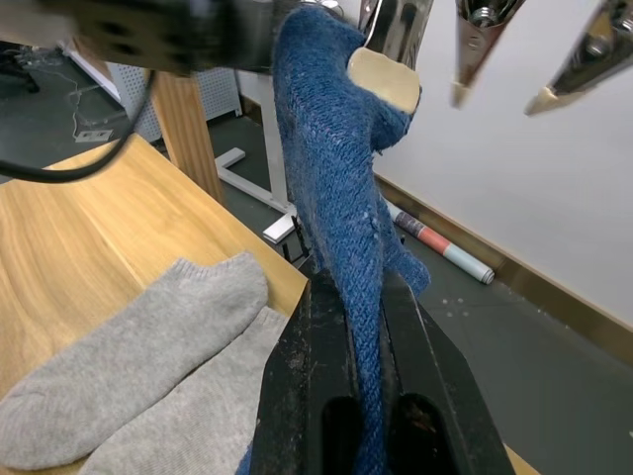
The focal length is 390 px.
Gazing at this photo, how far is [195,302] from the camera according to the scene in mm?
286

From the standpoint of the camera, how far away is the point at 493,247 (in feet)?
3.560

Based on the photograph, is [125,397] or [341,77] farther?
[125,397]

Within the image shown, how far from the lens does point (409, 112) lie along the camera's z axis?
4.70 inches

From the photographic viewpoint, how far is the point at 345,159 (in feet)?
0.276

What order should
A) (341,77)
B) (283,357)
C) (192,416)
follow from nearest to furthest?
(283,357) → (341,77) → (192,416)

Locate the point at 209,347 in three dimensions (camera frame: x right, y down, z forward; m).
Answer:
(-0.074, 0.077, 0.262)

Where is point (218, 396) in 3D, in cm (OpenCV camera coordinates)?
(-6.2, 10.1, 23.9)

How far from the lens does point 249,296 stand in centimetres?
28.7

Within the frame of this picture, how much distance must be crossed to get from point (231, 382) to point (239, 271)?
0.286 ft

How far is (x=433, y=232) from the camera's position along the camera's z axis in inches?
47.67

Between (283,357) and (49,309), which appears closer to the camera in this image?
(283,357)

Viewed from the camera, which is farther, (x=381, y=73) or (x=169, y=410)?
(x=169, y=410)

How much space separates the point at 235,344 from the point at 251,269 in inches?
2.45

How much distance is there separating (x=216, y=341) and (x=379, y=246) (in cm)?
21.6

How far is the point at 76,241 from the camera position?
1.147 feet

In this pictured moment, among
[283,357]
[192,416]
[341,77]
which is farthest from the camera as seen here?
[192,416]

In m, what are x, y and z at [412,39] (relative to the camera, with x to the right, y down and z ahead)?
(0.032, -0.065, 0.127)

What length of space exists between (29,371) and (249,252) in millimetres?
172

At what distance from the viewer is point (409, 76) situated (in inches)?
4.68

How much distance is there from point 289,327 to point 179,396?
20.4 cm

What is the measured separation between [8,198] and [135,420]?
1.030 feet

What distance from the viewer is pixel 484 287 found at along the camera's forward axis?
1096 millimetres
